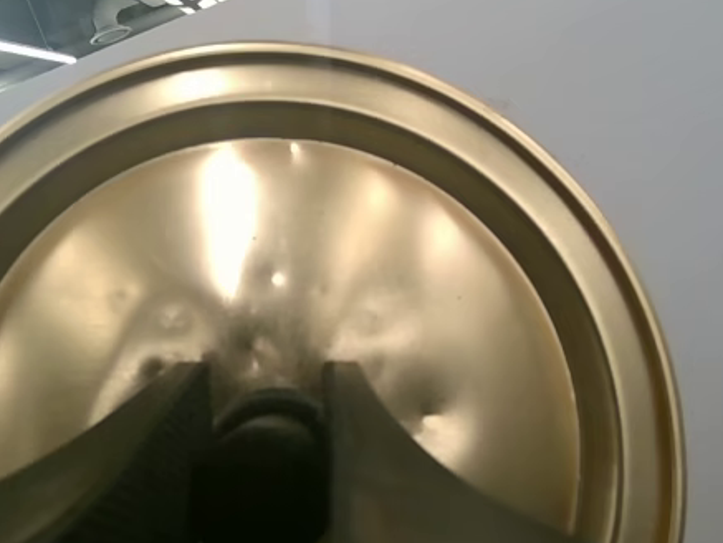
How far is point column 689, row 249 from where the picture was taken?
13.2 inches

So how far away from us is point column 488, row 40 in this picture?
13.6 inches

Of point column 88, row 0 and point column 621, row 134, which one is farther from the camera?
point column 88, row 0

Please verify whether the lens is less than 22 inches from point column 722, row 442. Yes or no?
yes

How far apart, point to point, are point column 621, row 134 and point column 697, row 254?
2.8 inches

